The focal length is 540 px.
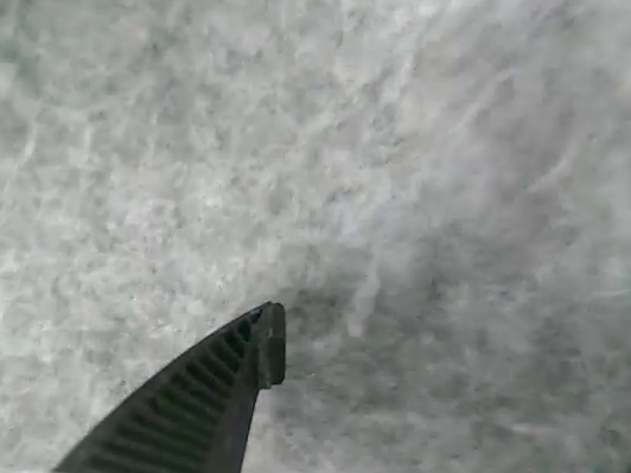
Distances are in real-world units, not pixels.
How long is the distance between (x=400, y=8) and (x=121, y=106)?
0.219 feet

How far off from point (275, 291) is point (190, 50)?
0.058 meters

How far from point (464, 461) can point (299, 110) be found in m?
0.099

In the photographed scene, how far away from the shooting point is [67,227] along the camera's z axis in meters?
0.121

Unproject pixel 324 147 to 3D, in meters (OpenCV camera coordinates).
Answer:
(0.002, -0.021, 0.126)

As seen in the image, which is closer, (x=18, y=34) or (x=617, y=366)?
(x=18, y=34)

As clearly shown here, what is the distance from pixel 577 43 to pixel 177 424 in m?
0.123

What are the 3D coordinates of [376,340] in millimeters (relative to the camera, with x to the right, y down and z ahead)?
(15, 26, 135)

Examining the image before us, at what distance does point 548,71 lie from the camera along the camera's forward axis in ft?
0.428

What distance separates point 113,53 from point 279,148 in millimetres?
41

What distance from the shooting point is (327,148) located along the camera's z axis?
0.413ft

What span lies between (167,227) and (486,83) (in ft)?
0.271

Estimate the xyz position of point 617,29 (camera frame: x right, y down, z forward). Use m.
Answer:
(0.073, -0.050, 0.131)

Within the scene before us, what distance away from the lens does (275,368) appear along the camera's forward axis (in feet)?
0.371

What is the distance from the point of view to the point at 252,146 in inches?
4.86

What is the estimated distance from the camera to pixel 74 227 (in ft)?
0.396

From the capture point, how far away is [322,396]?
135 millimetres

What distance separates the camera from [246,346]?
0.107 m

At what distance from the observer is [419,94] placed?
0.417 feet
